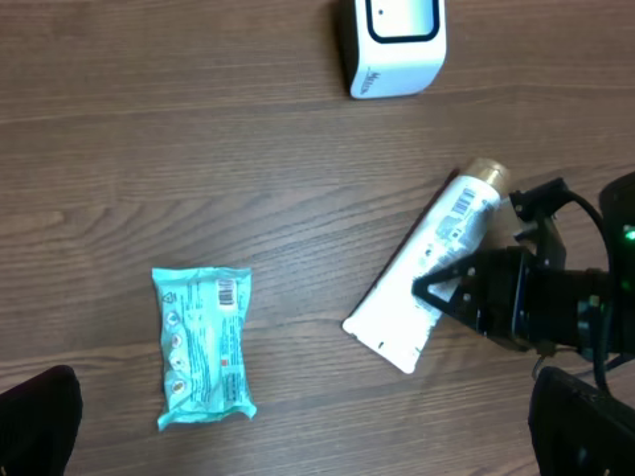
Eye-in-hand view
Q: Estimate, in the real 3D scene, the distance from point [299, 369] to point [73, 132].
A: It comes to 11.8 inches.
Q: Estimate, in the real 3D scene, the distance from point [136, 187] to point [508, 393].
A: It comes to 16.0 inches.
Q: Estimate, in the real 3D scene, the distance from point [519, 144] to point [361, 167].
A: It comes to 7.4 inches.
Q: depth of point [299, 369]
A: Roughly 15.2 inches.
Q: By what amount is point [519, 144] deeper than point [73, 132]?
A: My estimate is 4.1 inches.
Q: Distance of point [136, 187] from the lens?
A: Point [136, 187] sits about 15.2 inches away.
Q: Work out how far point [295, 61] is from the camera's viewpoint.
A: 17.5 inches or so.
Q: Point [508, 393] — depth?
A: I'd say 16.8 inches.
